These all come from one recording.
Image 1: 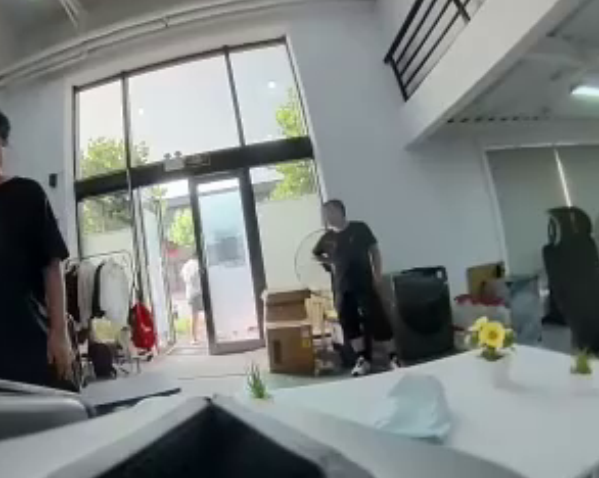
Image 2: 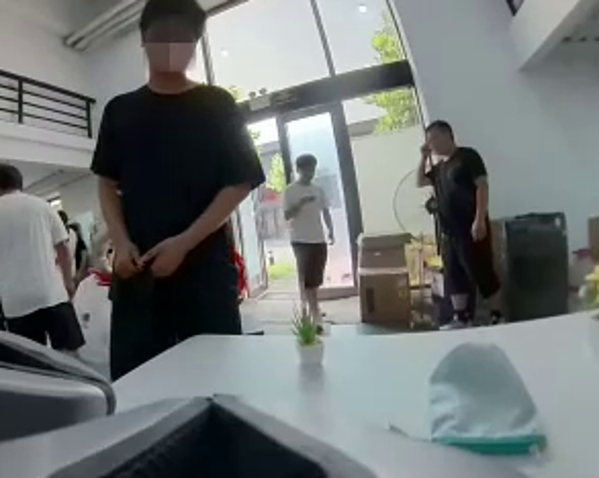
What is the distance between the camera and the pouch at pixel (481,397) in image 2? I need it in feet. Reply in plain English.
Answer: Roughly 1.3 feet.
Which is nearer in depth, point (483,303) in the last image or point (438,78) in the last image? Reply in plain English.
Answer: Point (483,303) in the last image sits closer.
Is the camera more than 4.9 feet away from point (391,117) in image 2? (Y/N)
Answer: Y
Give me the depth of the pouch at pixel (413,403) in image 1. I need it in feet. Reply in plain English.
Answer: The depth is 1.9 feet.
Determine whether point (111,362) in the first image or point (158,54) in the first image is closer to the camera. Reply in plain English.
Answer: Pretty sure it's point (111,362) in the first image.
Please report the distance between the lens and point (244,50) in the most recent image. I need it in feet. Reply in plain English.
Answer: Close to 12.5 feet.
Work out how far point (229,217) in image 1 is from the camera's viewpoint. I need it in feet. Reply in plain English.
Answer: It's about 13.0 feet away.
